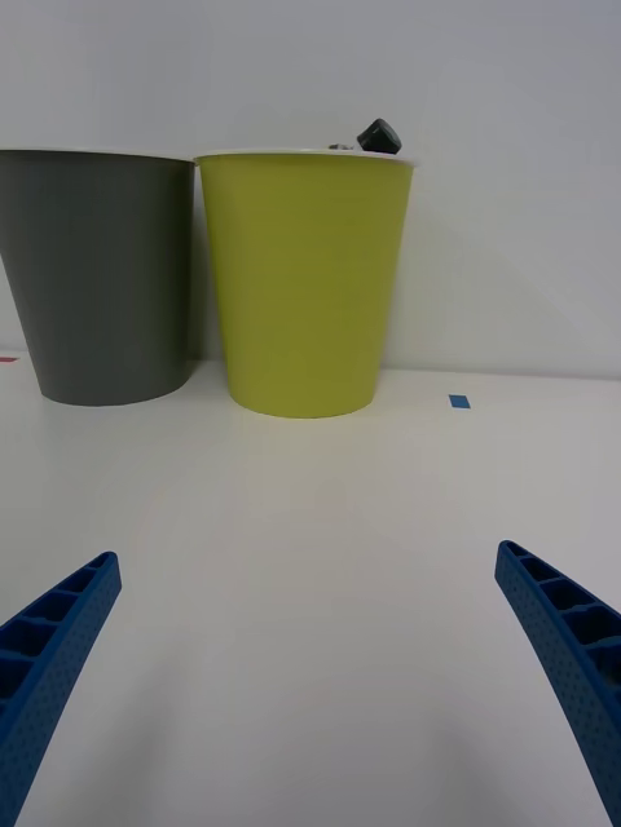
Please work out how wide the light green bin at (307, 283) is. I need it in cm. Digits only.
17.0

In the actual world, the light green bin at (307, 283) is how far from the gray bin at (100, 278) in cm? Digits only.
18.5

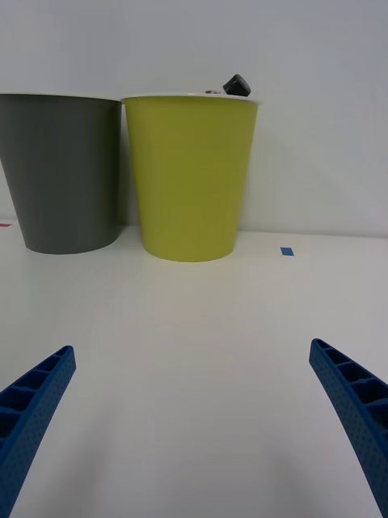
Please work out how wide the black cap at (238, 85) is. I need it in cm. Digits only.
2.5

